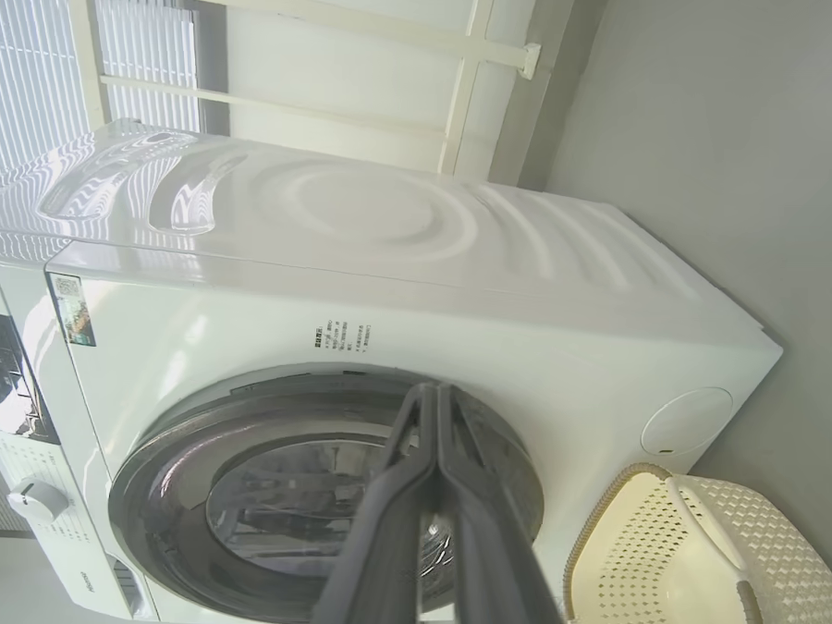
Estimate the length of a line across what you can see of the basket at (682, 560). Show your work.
Physical span ~ 28.4 cm
Endpoints: (568, 560), (822, 560)
Span in pixels = 822 - 568 = 254 px
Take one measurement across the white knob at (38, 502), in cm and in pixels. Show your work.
Physical span ~ 5.6 cm
Endpoints: (13, 489), (60, 513)
Span in pixels = sqrt((60 - 13)**2 + (513 - 489)**2) = 53 px
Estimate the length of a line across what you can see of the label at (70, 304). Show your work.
Physical span ~ 6.1 cm
Endpoints: (63, 275), (80, 344)
Span in pixels = sqrt((80 - 63)**2 + (344 - 275)**2) = 71 px
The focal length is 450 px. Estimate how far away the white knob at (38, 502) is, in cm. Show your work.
Depth = focal length * physical span / span in pixels = 450 * 5.6 / 53 = 47.5 cm
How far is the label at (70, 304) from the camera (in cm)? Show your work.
Depth = focal length * physical span / span in pixels = 450 * 6.1 / 71 = 38.7 cm
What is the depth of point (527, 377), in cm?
45.5
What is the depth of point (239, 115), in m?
1.239
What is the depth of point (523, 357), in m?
0.440
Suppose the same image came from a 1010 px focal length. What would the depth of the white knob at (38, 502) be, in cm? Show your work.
Depth = focal length * physical span / span in pixels = 1010 * 5.6 / 53 = 106.7 cm
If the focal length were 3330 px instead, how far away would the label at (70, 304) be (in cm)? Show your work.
Depth = focal length * physical span / span in pixels = 3330 * 6.1 / 71 = 286.1 cm
